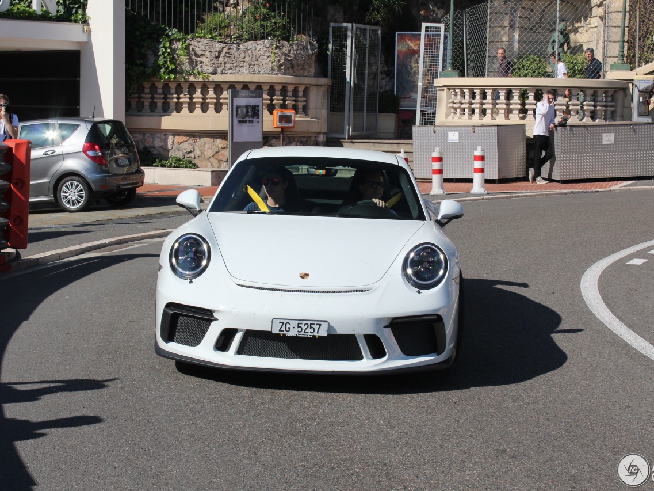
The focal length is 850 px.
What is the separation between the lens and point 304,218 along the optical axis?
5.72 m

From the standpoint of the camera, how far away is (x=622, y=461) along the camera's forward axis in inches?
156

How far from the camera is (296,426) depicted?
4337 millimetres

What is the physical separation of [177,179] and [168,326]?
1451cm

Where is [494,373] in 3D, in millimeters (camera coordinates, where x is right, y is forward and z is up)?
(1045, 5320, -797)

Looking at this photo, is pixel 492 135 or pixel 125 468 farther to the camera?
pixel 492 135

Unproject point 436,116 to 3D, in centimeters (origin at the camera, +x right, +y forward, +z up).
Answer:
(286, 2217, 335)

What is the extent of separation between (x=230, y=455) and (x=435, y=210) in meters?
3.78

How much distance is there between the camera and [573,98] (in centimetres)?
2084

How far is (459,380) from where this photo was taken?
5.16 m

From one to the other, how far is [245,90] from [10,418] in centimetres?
1427

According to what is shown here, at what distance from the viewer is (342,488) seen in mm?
3621

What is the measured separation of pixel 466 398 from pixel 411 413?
1.40 feet

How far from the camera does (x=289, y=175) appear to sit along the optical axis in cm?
628

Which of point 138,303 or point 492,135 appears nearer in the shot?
point 138,303

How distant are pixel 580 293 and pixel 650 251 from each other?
9.53 ft

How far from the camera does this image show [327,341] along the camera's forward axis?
473cm

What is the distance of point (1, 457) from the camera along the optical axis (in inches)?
153

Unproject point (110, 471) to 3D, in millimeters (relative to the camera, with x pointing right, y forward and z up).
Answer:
(-952, 3756, -990)

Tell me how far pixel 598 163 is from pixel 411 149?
5.15 meters

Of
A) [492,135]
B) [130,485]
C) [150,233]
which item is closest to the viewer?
[130,485]

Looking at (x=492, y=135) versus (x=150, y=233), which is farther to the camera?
(x=492, y=135)

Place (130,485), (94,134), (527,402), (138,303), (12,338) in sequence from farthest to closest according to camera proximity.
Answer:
(94,134), (138,303), (12,338), (527,402), (130,485)
